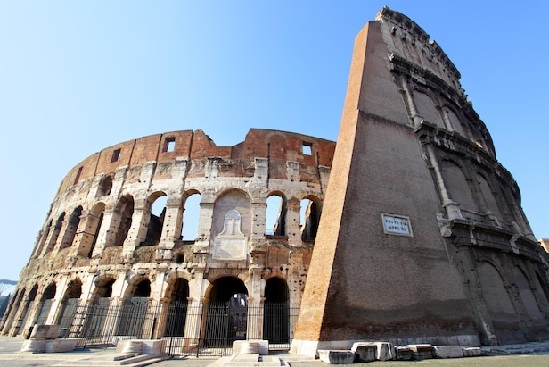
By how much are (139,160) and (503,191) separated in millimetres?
19627

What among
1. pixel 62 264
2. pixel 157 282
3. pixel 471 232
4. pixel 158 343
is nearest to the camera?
pixel 158 343

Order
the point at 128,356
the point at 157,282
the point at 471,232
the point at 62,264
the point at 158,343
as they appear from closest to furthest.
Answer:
the point at 128,356 → the point at 158,343 → the point at 471,232 → the point at 157,282 → the point at 62,264

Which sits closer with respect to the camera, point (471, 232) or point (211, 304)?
point (471, 232)

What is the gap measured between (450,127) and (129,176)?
17.0 metres

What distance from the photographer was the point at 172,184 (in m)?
14.1

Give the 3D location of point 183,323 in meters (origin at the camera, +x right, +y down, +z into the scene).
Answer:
(-4.14, 6.34, 12.68)

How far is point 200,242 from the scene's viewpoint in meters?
12.5

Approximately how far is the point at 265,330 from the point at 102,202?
35.4 feet

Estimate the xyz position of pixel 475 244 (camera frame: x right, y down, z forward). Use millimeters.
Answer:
(6963, 2102, 9694)

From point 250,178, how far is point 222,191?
1.55 meters

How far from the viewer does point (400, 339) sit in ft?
23.3

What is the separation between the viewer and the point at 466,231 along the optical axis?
9.82m

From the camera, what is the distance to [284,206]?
47.3 feet

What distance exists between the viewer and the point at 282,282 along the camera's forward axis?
1292 cm

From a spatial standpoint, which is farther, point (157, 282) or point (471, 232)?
point (157, 282)

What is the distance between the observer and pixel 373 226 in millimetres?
8605

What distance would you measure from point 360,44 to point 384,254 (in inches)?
461

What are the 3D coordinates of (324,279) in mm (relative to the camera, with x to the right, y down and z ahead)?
(1321, 2527, 7343)

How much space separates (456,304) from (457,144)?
768cm

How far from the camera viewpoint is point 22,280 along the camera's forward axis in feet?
55.2

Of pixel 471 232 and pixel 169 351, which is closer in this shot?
pixel 169 351

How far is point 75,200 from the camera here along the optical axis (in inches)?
656
